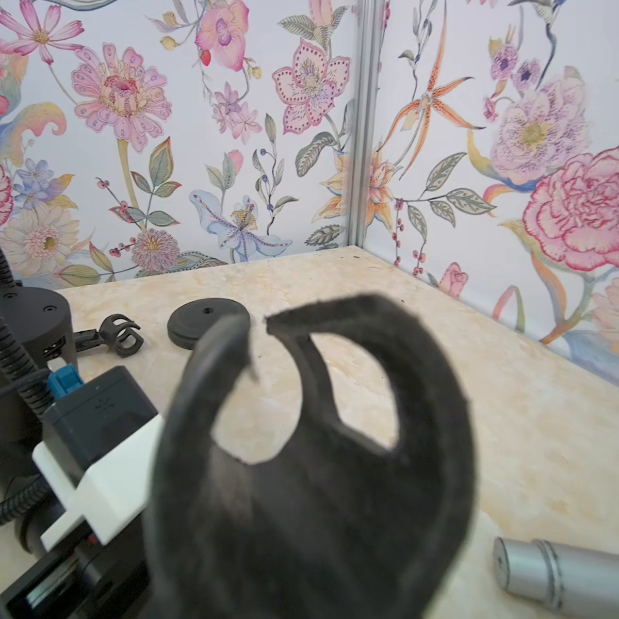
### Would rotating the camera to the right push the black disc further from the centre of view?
yes

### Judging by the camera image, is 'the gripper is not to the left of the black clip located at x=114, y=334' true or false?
true

